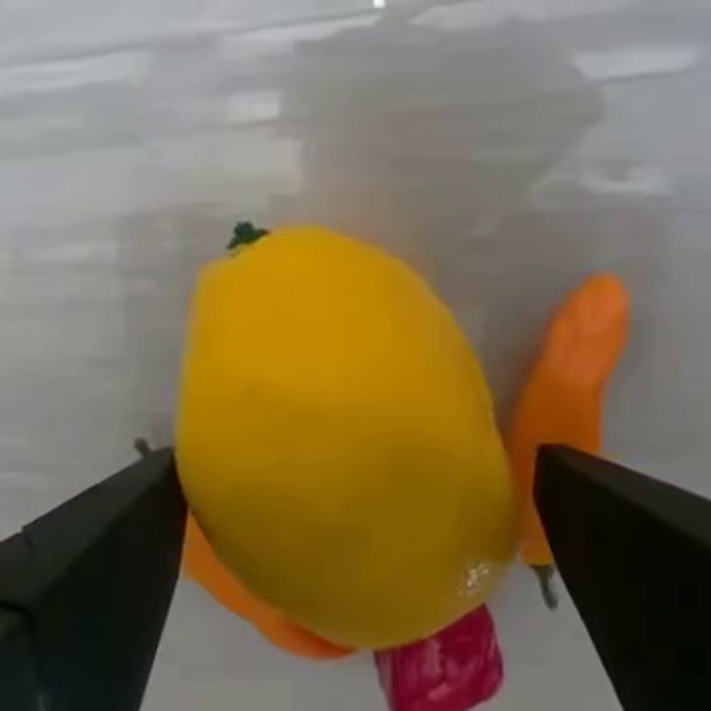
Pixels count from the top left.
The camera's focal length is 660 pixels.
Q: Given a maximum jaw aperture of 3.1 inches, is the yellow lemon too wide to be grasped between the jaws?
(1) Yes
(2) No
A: 2
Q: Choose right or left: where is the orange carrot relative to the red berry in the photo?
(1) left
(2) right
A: 2
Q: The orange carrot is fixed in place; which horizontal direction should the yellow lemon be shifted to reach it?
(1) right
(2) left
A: 1
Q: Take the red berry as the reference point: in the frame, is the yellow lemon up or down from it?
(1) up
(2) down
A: 1
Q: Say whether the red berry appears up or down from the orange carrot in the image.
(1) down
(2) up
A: 1
